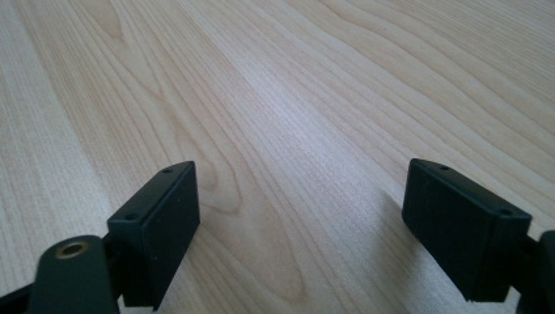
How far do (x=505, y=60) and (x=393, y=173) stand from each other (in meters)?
0.10

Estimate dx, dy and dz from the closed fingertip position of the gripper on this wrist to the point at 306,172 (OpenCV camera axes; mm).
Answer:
(3, -1, 0)

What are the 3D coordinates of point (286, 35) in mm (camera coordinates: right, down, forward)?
(5, -65, 153)

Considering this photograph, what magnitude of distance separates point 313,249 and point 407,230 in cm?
3.5

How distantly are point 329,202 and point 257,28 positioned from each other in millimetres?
105

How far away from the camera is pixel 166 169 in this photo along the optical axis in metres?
0.08

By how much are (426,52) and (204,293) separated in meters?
0.15

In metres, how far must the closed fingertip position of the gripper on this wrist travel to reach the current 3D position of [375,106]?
0.05

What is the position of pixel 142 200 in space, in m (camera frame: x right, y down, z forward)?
(-0.031, 0.010, 0.065)

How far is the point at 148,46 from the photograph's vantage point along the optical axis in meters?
0.15

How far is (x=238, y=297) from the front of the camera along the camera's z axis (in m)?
0.09

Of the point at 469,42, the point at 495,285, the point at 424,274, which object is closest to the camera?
the point at 495,285

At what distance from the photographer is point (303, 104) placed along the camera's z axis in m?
0.13

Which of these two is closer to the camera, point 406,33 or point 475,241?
point 475,241

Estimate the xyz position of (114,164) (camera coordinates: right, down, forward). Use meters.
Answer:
(-0.065, 0.003, 0.114)

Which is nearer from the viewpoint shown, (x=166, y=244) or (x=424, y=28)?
(x=166, y=244)

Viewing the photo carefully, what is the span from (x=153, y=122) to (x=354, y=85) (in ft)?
0.31

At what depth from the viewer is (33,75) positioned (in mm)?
137

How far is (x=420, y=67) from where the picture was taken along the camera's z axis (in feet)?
0.46

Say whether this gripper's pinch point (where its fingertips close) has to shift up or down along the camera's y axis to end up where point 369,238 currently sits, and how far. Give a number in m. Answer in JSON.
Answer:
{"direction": "down", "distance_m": 0.022}

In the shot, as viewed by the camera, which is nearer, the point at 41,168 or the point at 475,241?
the point at 475,241

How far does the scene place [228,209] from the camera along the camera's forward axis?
0.343 feet

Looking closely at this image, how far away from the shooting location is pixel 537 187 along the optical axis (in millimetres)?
109

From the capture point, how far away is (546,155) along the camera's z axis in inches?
4.59

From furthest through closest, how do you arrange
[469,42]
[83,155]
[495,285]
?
1. [469,42]
2. [83,155]
3. [495,285]

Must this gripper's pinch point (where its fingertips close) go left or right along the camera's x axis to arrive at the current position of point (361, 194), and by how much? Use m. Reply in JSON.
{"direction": "right", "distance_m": 0.023}

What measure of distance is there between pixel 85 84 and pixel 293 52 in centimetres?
10.2
